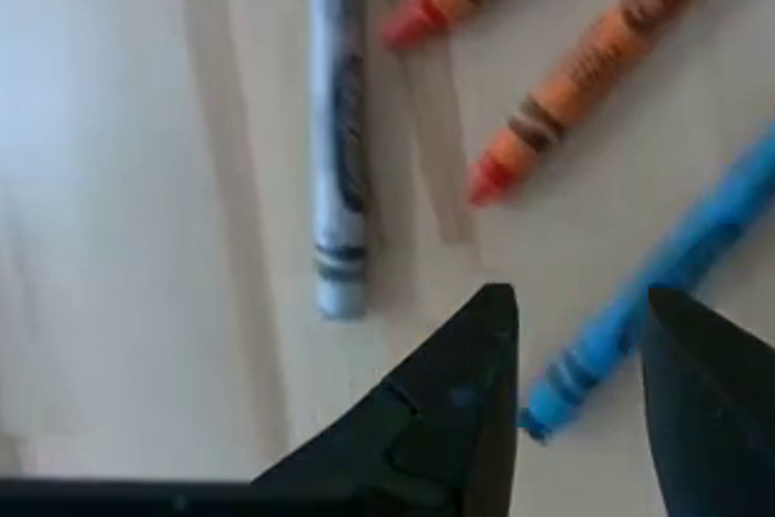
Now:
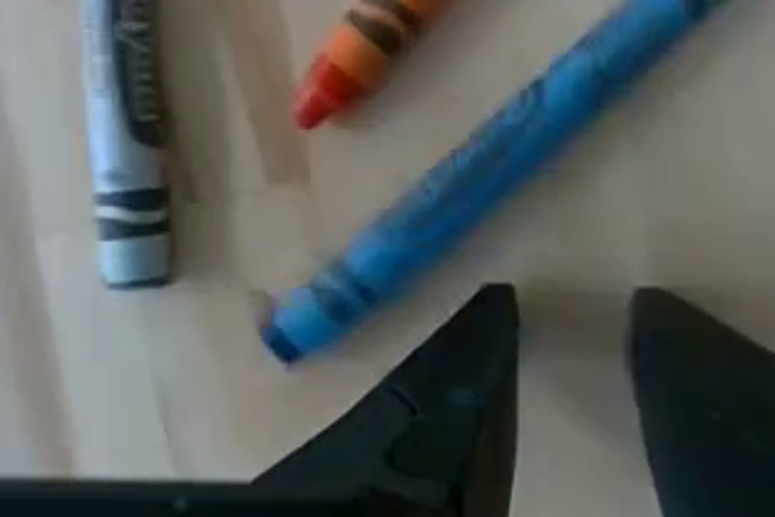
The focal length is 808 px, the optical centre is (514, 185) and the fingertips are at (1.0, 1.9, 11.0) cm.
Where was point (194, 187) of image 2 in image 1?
[387, 245]
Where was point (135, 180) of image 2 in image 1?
[344, 237]
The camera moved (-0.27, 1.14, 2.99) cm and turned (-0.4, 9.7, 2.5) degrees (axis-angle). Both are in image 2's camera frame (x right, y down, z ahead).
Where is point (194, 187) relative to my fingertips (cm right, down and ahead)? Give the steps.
In image 1: (387, 245)
Lens distortion: small
Without the rotation = (387, 245) rotated by (0.4, -9.7, -2.5) degrees = (245, 251)
Parallax in y = 251 - 187 = 64 px
Pixels from centre = 251 - 185 = 66 px
Depth = (focal length * move down - pixels from centre * move ahead) / parallax = (808 * 1.14 - 66 * 2.99) / 64 = (921.12 - 197.34) / 64 = 723.78 / 64 = 11.3 cm
Right of the camera = (x - centre x) * depth / focal length = (194 - 514) * 11.3 / 808 = -4.5 cm
Down from the camera = (y - centre y) * depth / focal length = (187 - 185) * 11.3 / 808 = 0.0 cm
Offset = (right, down, depth) - fingertips = (-4.5, 0.0, 11.3) - (1.0, 1.9, 11.0) = (-5.5, -1.9, 0.3) cm
Between the fingers? no
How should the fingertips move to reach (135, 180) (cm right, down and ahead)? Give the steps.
In image 1: (344, 237)
Lens distortion: small
Without the rotation = (344, 237) rotated by (0.4, -9.7, -2.5) degrees = (197, 245)
Parallax in y = 245 - 180 = 65 px
Pixels from centre = 245 - 185 = 60 px
Depth = (focal length * move down - pixels from centre * move ahead) / parallax = (808 * 1.14 - 60 * 2.99) / 65 = (921.12 - 179.4) / 65 = 741.72 / 65 = 11.4 cm
Right of the camera = (x - centre x) * depth / focal length = (135 - 514) * 11.4 / 808 = -5.3 cm
Down from the camera = (y - centre y) * depth / focal length = (180 - 185) * 11.4 / 808 = -0.1 cm
Offset = (right, down, depth) - fingertips = (-5.3, -0.1, 11.4) - (1.0, 1.9, 11.0) = (-6.3, -2.0, 0.4) cm
Between the fingers? no
